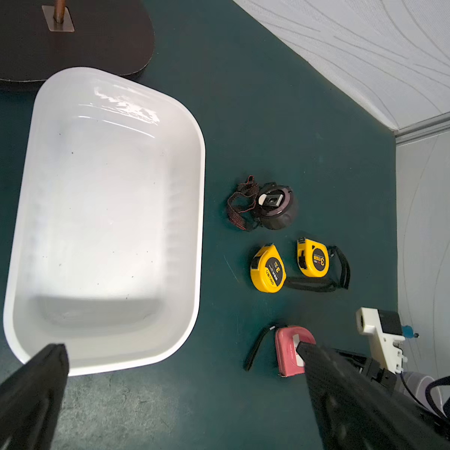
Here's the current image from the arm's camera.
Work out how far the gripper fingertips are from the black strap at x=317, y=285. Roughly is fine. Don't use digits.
Sixteen inches.
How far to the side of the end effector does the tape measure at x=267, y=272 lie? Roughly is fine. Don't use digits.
Right: four inches.
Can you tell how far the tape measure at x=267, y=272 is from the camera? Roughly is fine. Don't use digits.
Fourteen inches.
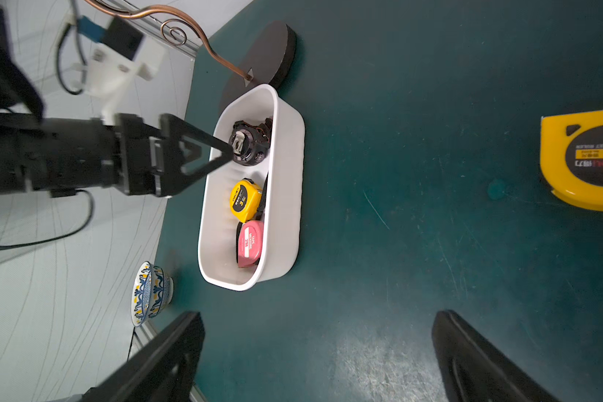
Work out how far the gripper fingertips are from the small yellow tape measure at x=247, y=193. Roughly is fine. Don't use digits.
Twelve inches.
